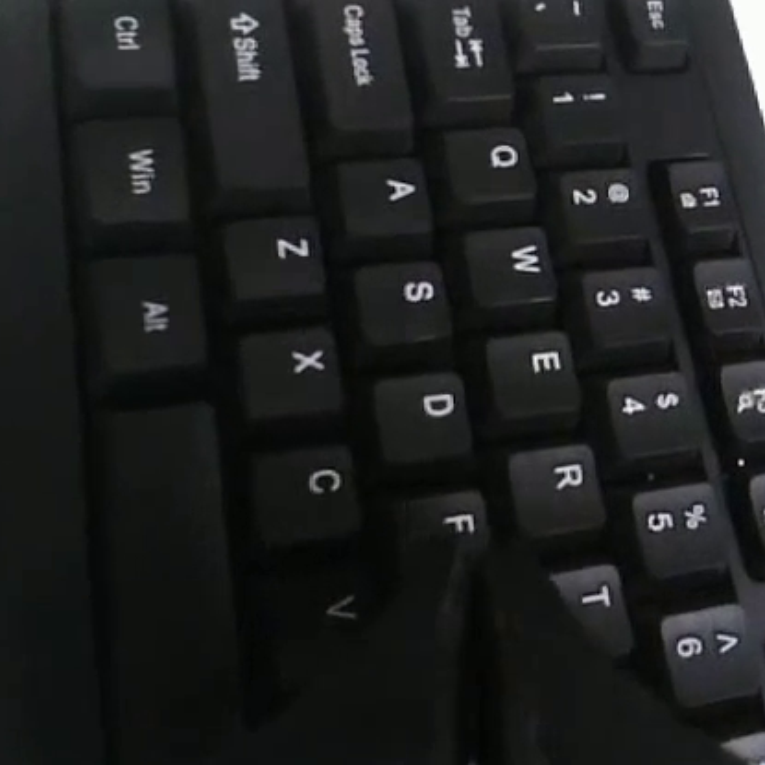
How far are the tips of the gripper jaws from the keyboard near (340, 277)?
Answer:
~2.5 in
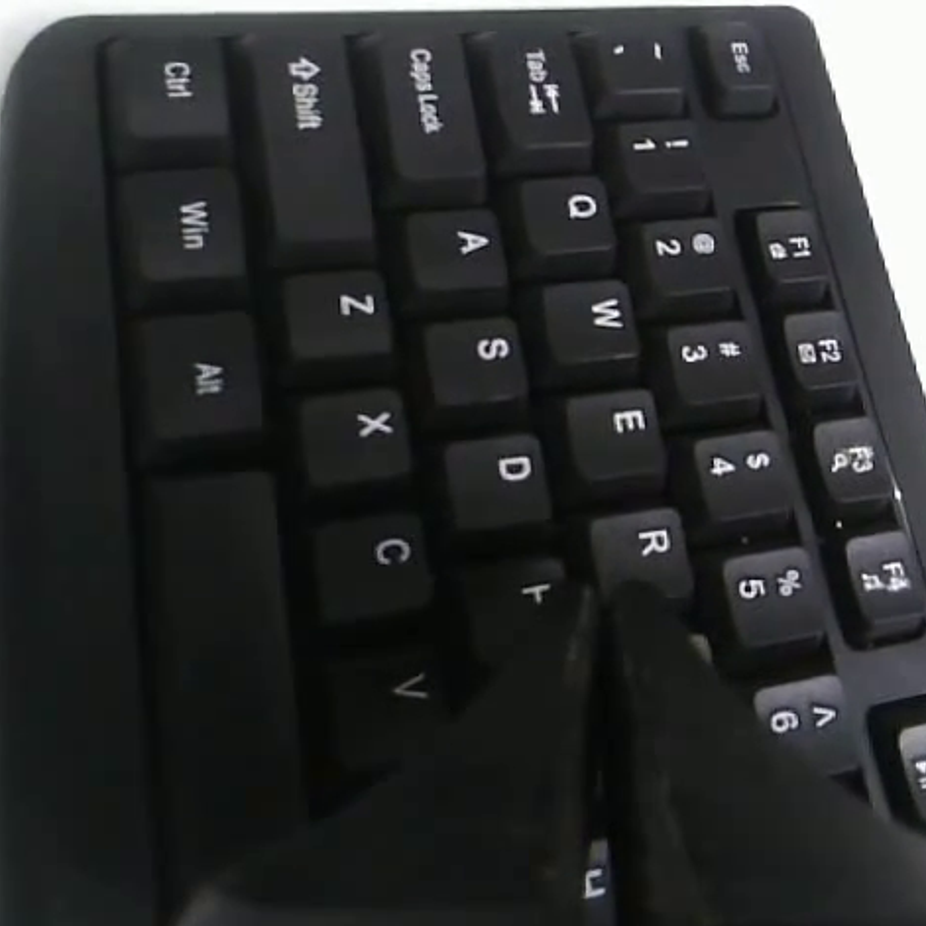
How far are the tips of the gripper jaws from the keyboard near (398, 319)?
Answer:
~2.6 in
